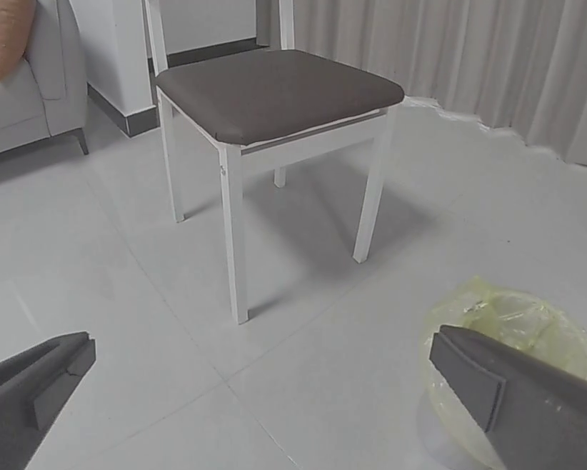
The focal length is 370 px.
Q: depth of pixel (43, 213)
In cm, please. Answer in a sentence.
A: I'd estimate 95.8 centimetres.
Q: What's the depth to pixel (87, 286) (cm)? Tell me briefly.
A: 79.4 centimetres from the camera.
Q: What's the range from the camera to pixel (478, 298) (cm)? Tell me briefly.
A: Around 52.8 centimetres.
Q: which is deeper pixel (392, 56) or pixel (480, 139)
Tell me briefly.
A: Probably pixel (392, 56).
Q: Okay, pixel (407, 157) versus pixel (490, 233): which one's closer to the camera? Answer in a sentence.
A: Pixel (490, 233) sits closer.
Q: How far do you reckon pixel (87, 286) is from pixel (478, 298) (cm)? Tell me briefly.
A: approx 79.5 centimetres
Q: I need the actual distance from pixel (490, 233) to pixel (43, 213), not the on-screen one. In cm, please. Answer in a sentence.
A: My estimate is 130.5 centimetres.
